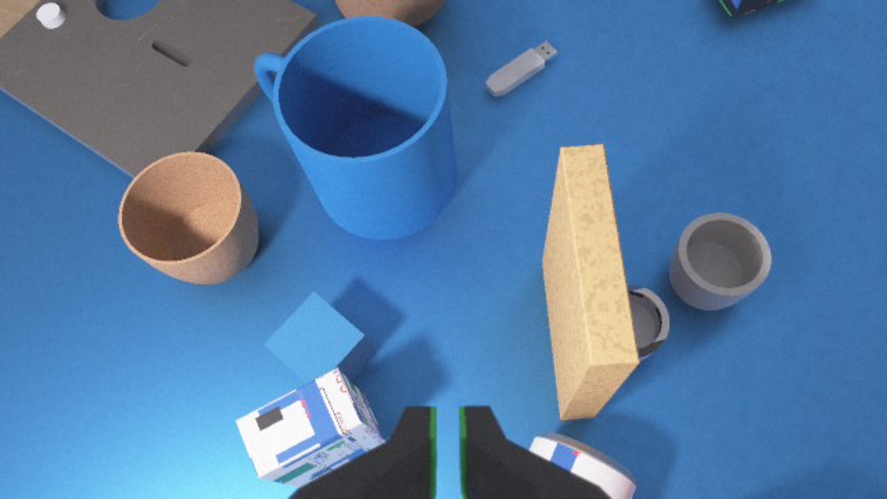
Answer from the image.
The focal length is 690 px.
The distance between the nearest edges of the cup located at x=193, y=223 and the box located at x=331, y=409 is 3.8 inches.
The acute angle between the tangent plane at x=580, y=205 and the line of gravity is 90 degrees.
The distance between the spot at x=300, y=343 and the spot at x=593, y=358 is 6.8 inches.
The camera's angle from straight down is 23 degrees.
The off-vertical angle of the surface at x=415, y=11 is 4 degrees.
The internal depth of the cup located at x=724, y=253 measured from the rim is 1.1 inches.
